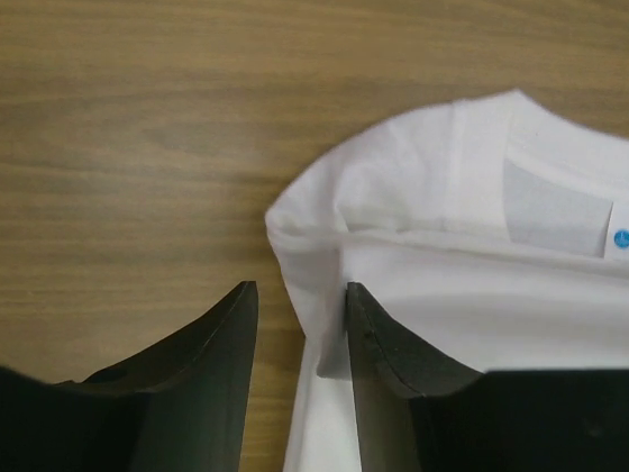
The vector from point (204, 139) to the neck label located at (623, 237) has a length of 7.9 inches.
Point (464, 82) appears at a camera distance of 7.5 inches.
In camera coordinates, the neck label located at (623, 237) has a depth of 8.2 inches.
